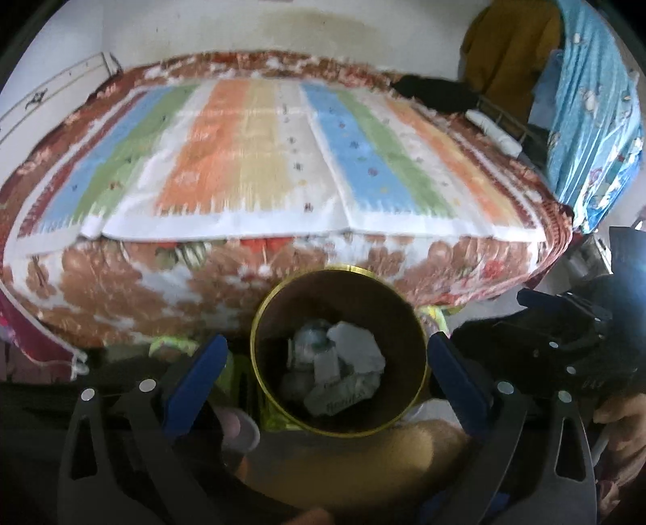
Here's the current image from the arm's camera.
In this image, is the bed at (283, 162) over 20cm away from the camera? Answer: yes
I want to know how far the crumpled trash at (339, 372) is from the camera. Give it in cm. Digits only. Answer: 41.9
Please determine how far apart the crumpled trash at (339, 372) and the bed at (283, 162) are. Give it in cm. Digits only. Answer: 39.4
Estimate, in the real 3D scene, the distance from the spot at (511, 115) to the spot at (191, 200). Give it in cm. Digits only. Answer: 149.5
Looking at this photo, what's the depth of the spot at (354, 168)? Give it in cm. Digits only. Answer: 44.8
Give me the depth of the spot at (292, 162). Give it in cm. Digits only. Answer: 42.3
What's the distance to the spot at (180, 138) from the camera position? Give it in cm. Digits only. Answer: 41.7
